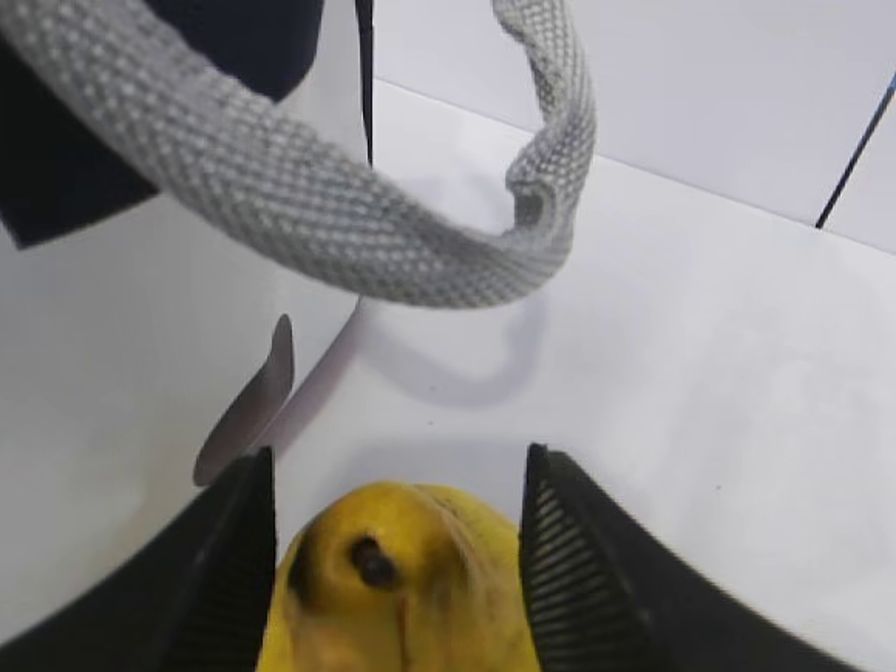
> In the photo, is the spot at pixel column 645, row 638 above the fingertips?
no
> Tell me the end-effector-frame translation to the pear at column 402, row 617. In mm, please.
0 mm right, 15 mm down, 9 mm back
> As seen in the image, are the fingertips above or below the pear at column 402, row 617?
above
